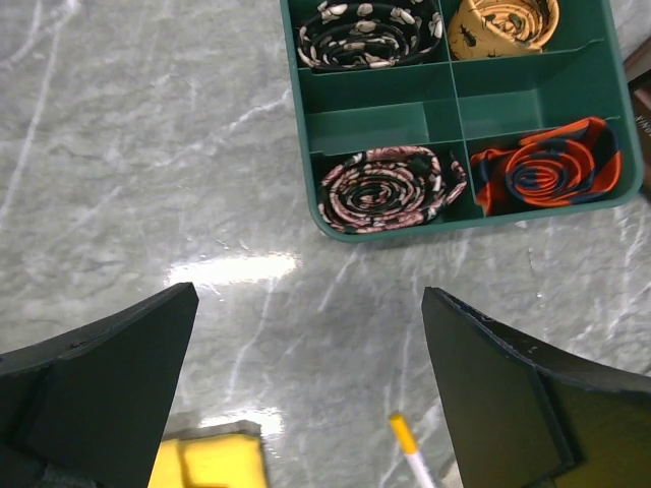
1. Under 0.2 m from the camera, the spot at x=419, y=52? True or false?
false
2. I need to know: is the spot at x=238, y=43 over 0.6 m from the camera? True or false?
false
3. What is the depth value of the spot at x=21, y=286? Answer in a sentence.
It's roughly 0.322 m from the lens.
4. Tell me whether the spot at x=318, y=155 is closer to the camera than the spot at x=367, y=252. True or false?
true
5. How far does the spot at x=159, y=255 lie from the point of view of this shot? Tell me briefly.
Approximately 0.332 m.
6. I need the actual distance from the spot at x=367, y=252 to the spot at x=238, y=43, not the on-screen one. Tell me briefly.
About 0.219 m.
